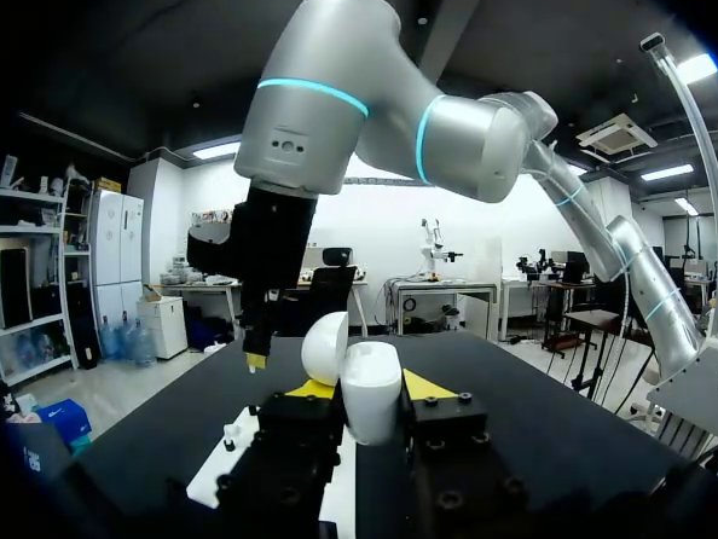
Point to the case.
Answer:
(374, 395)

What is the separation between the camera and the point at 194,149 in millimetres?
2750

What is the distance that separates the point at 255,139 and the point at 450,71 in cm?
341.6

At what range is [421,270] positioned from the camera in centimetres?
310.7

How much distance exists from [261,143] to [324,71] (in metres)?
0.07

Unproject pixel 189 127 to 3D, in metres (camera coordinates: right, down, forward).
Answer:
(-2.448, -2.020, 2.611)

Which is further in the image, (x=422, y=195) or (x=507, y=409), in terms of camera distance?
(x=422, y=195)

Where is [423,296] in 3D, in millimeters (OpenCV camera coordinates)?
(809, 341, 3122)

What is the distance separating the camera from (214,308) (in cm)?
297.2

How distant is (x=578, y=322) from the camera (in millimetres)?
692

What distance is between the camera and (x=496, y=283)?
255.0cm

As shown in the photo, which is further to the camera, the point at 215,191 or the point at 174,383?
the point at 215,191

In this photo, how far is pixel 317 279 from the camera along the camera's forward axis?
2.07 meters

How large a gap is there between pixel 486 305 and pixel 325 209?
7.542 ft

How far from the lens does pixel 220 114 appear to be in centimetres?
262.4

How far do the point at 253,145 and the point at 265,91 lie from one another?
44 millimetres

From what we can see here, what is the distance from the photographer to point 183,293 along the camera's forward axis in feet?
9.75

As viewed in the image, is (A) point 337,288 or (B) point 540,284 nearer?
(A) point 337,288
